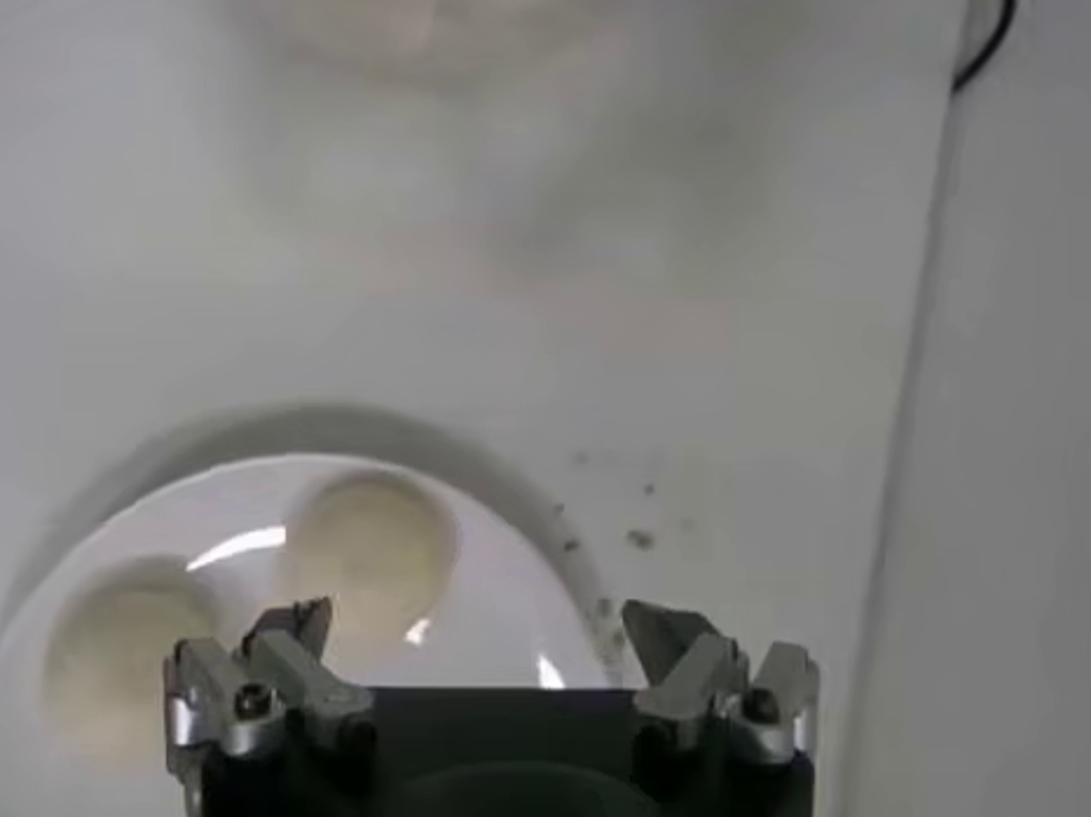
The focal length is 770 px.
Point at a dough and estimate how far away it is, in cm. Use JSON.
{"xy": [371, 541], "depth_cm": 38.2}
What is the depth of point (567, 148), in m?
0.414
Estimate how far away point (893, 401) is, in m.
0.447
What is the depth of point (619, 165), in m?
0.419
